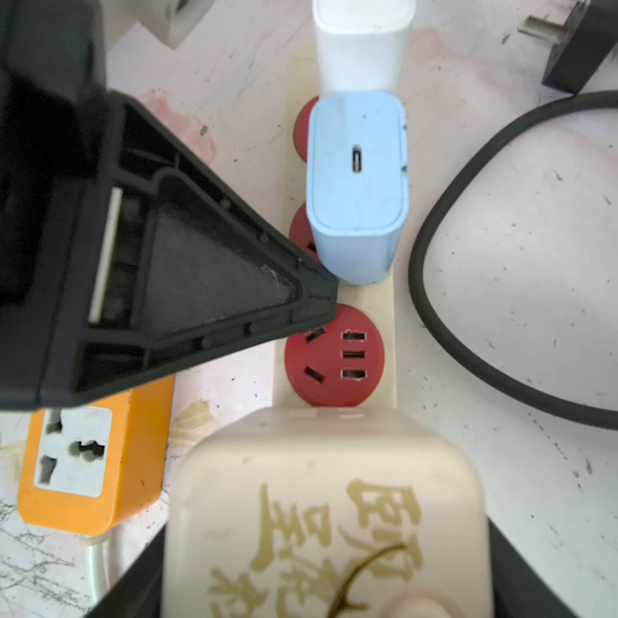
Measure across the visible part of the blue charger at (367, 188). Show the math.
Actual span ≈ 2.9 cm
Opposite edges: (307, 188), (408, 188)
Span in pixels = 408 - 307 = 101 px
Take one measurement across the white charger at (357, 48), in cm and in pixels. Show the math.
Actual span ≈ 2.7 cm
Opposite edges: (316, 48), (406, 48)
Span in pixels = 406 - 316 = 90 px
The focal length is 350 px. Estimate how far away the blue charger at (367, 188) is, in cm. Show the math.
Distance = focal length * actual span / span in pixels = 350 * 2.9 / 101 = 10.0 cm
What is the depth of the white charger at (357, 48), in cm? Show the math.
Distance = focal length * actual span / span in pixels = 350 * 2.7 / 90 = 10.5 cm
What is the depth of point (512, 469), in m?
0.152
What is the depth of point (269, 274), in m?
0.110
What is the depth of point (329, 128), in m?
0.104
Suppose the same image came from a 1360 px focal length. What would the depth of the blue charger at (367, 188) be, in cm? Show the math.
Distance = focal length * actual span / span in pixels = 1360 * 2.9 / 101 = 39.0 cm
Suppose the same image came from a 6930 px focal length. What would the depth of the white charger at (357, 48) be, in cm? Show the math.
Distance = focal length * actual span / span in pixels = 6930 * 2.7 / 90 = 207.9 cm
